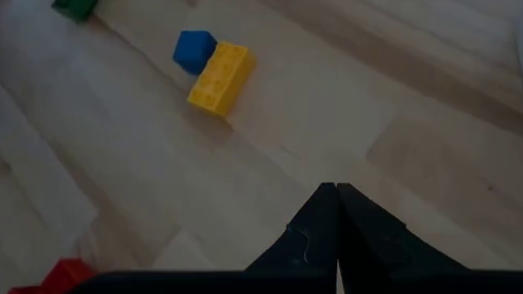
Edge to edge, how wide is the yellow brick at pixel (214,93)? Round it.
4 cm.
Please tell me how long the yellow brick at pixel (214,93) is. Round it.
6 cm.
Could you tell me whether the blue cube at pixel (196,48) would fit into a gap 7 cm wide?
Yes.
